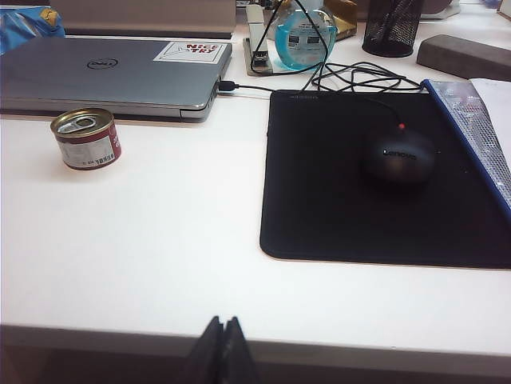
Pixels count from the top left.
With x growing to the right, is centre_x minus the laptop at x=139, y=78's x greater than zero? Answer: yes
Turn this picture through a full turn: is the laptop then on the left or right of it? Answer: left
